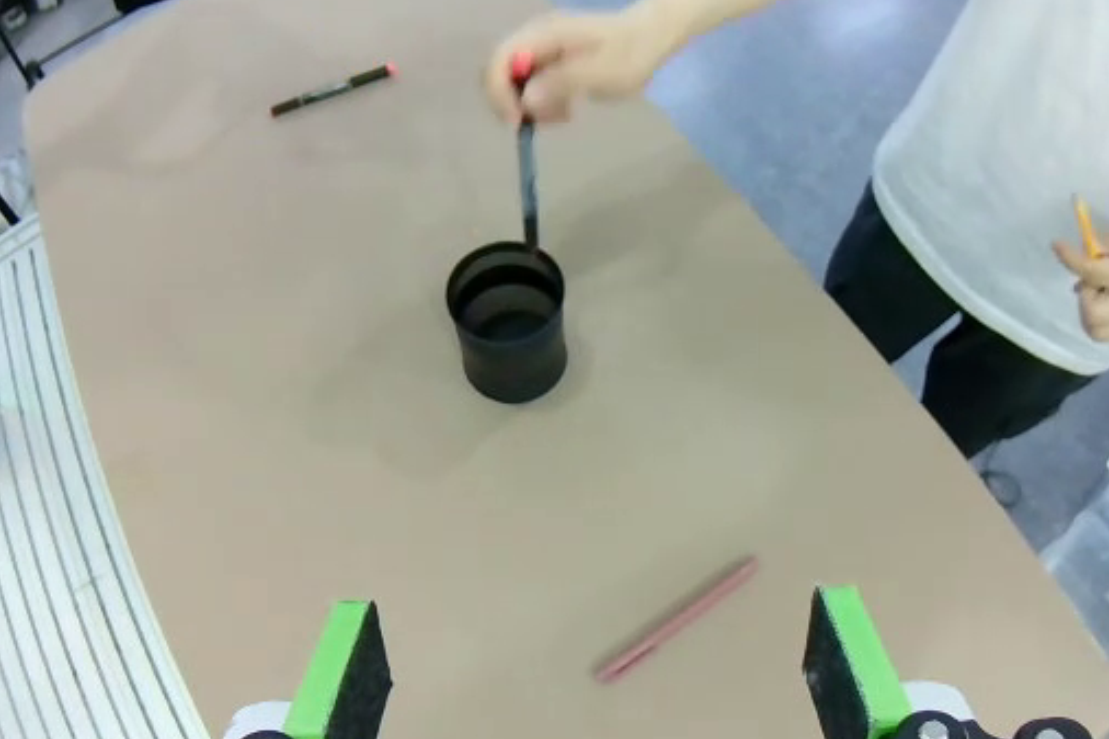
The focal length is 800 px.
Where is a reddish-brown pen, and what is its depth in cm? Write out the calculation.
Pixel: (676, 617)
Edge pixels: (599, 678), (756, 559)
Size in pixels = √((756 - 599)² + (678 - 559)²) = 197 px
True size ≈ 13.9 cm
Depth = focal length × true size / size in pixels = 800 × 13.9 / 197 = 56.4 cm
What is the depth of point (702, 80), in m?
2.043
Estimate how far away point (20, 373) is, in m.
0.766
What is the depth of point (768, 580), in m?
0.550
